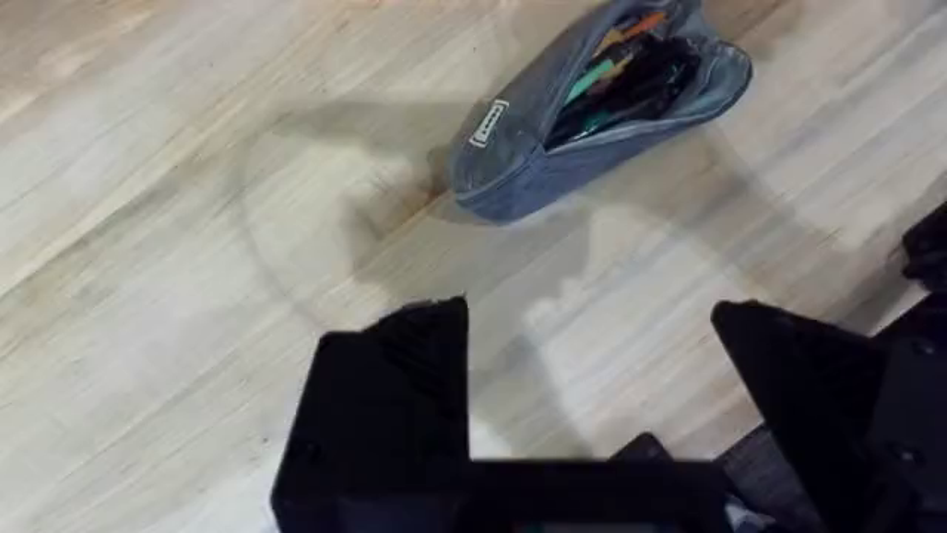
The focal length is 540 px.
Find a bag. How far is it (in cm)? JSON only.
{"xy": [511, 175], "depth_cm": 36.3}
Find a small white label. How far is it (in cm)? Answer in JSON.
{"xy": [481, 135], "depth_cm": 39.5}
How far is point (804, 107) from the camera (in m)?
0.470
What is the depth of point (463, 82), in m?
0.426
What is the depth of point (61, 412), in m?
0.425
